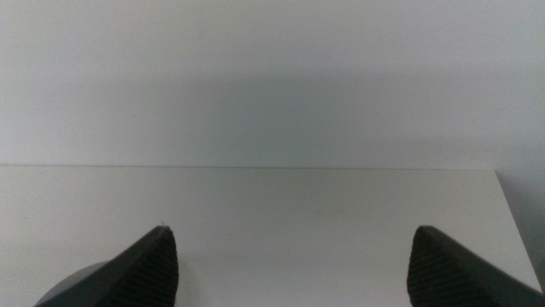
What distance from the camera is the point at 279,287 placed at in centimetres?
48.5

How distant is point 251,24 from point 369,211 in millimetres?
312

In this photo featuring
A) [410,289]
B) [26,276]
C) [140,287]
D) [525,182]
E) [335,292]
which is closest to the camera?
[140,287]

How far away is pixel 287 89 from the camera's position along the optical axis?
1.833 feet

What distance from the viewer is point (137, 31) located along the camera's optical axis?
1.745 feet

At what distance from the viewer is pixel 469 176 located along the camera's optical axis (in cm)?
60.2

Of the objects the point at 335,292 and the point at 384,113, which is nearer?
the point at 335,292

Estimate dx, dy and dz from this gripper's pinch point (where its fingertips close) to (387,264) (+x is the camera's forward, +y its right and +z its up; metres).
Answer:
(0.379, 0.140, -0.113)

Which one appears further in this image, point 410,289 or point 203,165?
point 203,165

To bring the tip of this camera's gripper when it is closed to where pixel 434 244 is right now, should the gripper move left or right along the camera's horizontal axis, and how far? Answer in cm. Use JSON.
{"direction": "right", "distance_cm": 3.6}

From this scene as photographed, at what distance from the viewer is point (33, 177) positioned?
0.680 meters

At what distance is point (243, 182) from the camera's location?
2.093 feet

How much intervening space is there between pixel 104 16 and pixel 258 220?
35.4 centimetres

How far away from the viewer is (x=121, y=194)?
644 millimetres

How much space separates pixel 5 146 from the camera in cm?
73.2

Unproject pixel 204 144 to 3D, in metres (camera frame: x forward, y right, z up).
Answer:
(0.658, -0.116, 0.014)

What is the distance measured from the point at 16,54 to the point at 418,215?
64.3cm

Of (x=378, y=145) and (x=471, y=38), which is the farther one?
(x=378, y=145)

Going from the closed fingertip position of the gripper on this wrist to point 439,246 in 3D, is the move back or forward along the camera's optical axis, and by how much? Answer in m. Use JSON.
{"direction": "back", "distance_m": 0.018}

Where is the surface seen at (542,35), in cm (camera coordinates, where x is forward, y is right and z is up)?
(46.5, 32.6, 14.2)

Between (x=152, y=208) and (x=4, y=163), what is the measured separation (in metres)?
0.375

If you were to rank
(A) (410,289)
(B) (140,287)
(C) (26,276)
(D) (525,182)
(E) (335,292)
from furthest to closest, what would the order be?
(D) (525,182) → (C) (26,276) → (E) (335,292) → (A) (410,289) → (B) (140,287)

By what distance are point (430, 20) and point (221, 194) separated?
0.389 metres

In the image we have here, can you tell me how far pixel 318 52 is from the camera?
51.6cm

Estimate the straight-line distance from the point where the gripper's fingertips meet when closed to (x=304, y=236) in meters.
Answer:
0.432

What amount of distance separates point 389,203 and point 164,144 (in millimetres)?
385

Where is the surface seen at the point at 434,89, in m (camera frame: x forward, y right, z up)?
(0.528, 0.221, 0.087)
